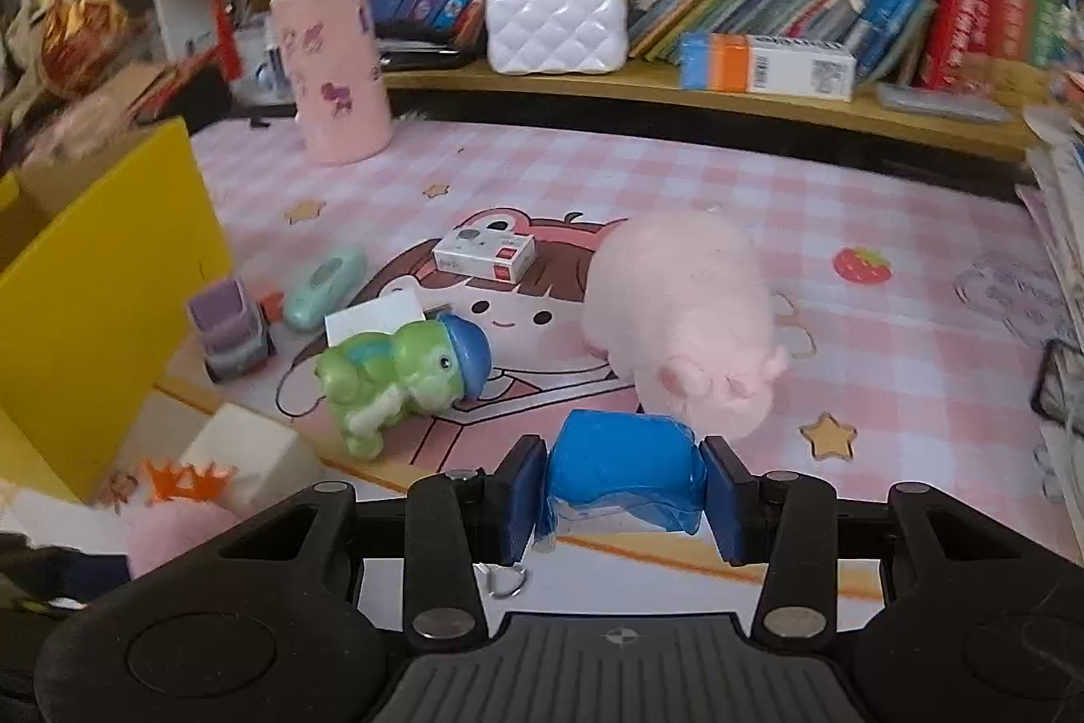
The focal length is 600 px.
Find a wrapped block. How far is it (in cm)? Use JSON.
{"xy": [619, 481], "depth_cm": 12.7}
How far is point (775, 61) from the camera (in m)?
0.447
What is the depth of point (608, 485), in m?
0.126
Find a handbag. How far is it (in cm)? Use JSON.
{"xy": [555, 24], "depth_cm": 48.1}
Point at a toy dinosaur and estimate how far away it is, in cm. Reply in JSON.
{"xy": [392, 377], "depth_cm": 23.1}
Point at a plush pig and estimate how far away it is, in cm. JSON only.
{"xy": [680, 303], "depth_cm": 21.9}
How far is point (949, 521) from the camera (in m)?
0.075
